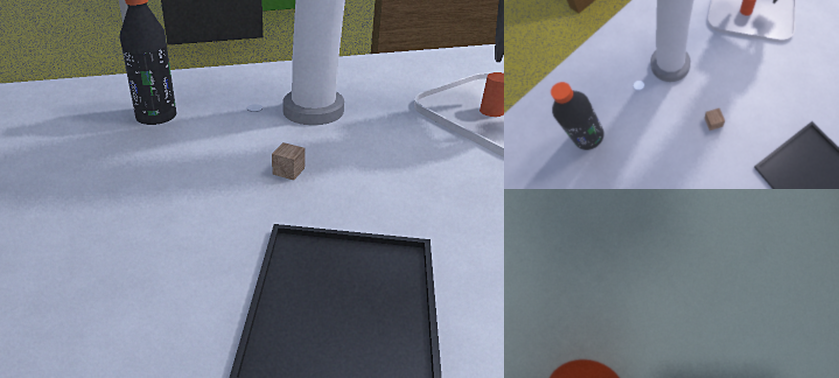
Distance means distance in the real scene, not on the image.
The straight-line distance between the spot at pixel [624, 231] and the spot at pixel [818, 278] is 7 centimeters.
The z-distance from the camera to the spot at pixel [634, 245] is 14 centimeters.
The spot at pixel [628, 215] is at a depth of 14 centimeters.
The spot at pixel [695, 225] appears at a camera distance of 14 centimeters.
